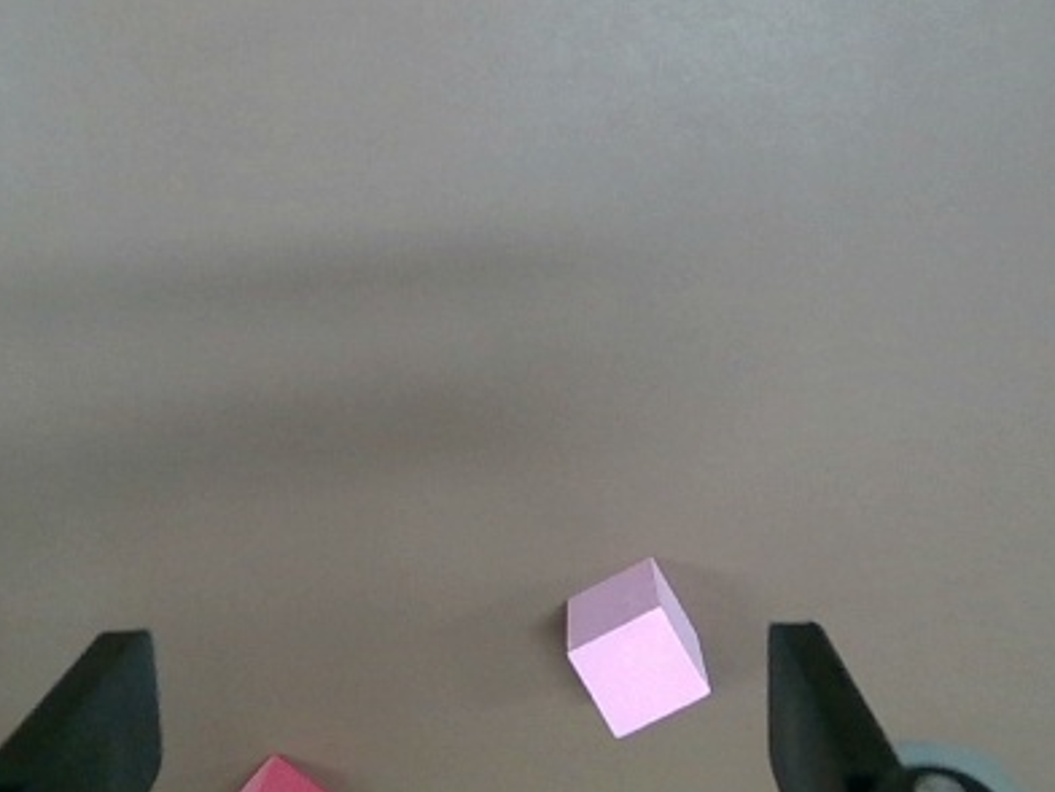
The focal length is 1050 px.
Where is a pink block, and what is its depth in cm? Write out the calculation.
Position in the image: (631, 634)
Edge pixels: (600, 582), (667, 714)
Apparent size = √((667 - 600)² + (714 - 582)²) = 148 px
True size ≈ 8.1 cm
Depth = focal length × true size / apparent size = 1050 × 8.1 / 148 = 57.5 cm
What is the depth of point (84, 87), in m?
0.599
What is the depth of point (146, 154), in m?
0.603
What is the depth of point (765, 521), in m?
0.624
